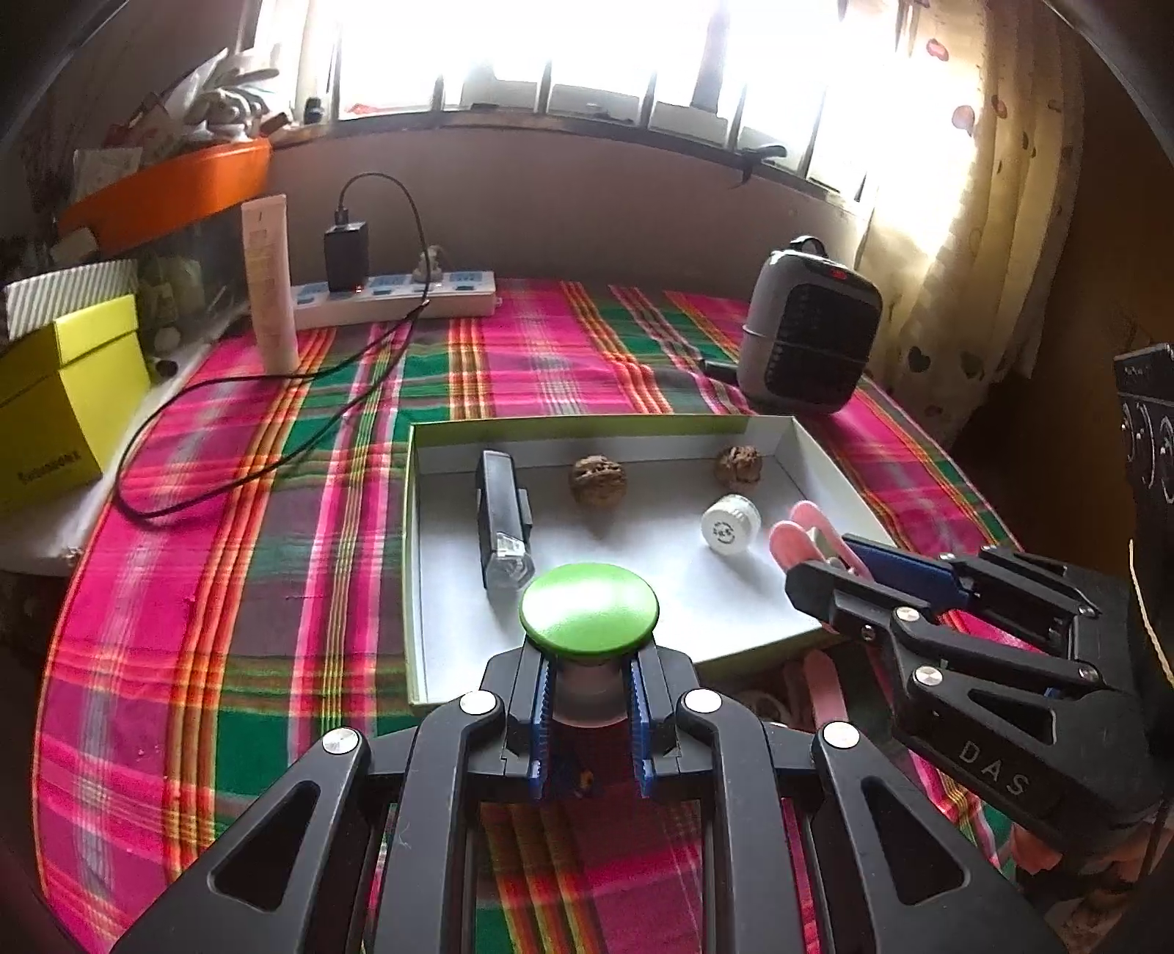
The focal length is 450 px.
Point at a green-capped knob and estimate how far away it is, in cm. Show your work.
Pixel: (588, 610)
Endpoints: (519, 611), (658, 611)
Size in pixels = 658 - 519 = 139 px
Actual size ≈ 3.3 cm
Distance from the camera = focal length * actual size / size in pixels = 450 * 3.3 / 139 = 10.7 cm
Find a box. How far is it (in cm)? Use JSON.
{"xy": [727, 610], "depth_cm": 20.5}
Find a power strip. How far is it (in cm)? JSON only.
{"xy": [462, 293], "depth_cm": 38.7}
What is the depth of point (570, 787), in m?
0.129
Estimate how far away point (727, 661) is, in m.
0.152
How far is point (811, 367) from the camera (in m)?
0.325
